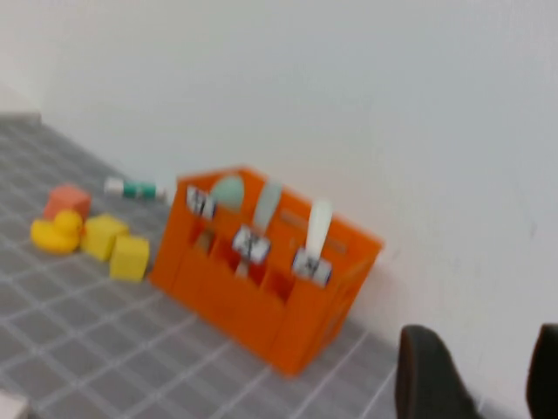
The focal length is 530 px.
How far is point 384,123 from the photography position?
0.597 m

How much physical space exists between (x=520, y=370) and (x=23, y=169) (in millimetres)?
614

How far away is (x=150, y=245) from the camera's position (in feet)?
2.017

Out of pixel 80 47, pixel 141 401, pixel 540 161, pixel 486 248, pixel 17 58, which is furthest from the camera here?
pixel 17 58

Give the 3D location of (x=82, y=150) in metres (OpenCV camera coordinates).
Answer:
(-0.274, -0.099, 0.749)

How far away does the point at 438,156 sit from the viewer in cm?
56.9

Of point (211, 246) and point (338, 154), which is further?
point (338, 154)

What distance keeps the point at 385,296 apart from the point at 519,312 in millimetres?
145

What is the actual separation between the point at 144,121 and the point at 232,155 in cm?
17.0

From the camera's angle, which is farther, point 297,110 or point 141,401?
point 297,110

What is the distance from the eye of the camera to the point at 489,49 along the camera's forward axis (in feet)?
1.720

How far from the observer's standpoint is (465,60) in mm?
538

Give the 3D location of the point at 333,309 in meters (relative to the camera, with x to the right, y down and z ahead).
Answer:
(0.053, 0.084, 0.503)

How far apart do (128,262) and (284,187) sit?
0.232 m

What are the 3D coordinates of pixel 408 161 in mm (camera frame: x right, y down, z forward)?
(145, -66, 588)

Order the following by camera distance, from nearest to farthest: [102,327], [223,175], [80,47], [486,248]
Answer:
[102,327], [486,248], [223,175], [80,47]

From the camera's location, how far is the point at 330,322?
0.524 m

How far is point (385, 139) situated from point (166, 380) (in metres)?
0.349

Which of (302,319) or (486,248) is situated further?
(486,248)

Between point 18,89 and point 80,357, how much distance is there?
25.02 inches

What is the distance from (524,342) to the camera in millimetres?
560

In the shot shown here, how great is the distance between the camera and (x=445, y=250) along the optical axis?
0.586m

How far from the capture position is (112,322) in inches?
18.72
